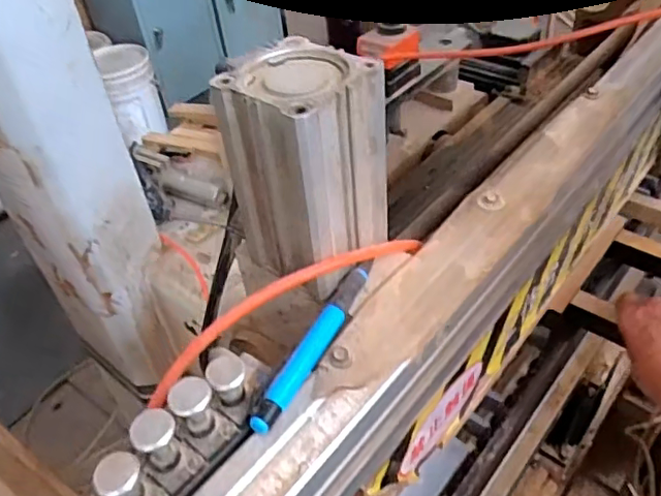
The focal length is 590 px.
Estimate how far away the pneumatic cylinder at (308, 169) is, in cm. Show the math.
Edges: (295, 35), (295, 270)
True size across the view ≈ 12.6 cm
Size in pixels = 270 - 35 = 235 px
Depth = focal length * true size / size in pixels = 590 * 12.6 / 235 = 31.6 cm
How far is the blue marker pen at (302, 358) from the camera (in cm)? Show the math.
Edges: (370, 265), (253, 431)
True size across the view ≈ 10.4 cm
Size in pixels = sqrt((370 - 253)^2 + (431 - 265)^2) = 203 px
Depth = focal length * true size / size in pixels = 590 * 10.4 / 203 = 30.2 cm
